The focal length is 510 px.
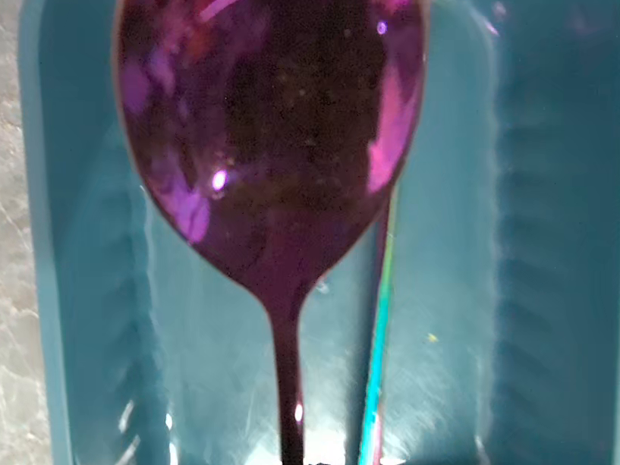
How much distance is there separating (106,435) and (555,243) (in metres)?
0.166

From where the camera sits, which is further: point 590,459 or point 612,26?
point 590,459

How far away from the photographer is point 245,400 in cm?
21.0

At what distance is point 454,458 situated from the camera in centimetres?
22.1

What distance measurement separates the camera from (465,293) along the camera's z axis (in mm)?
210

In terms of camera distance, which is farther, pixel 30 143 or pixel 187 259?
pixel 187 259

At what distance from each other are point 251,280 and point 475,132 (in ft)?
0.477

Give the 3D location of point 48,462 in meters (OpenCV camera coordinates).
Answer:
(-0.110, 0.090, 0.214)

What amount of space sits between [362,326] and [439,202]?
0.055m

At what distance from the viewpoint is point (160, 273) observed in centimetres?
19.7

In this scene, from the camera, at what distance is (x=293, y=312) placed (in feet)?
0.272

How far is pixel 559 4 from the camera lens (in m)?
0.164

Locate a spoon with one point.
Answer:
(269, 76)

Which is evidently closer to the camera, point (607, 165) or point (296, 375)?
point (296, 375)

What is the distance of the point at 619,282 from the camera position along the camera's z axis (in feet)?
0.505

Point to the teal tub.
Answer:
[569, 234]

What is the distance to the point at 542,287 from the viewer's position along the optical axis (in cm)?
19.6

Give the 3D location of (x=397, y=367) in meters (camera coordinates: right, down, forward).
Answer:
(0.035, 0.051, 0.213)

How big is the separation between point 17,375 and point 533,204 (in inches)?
8.43
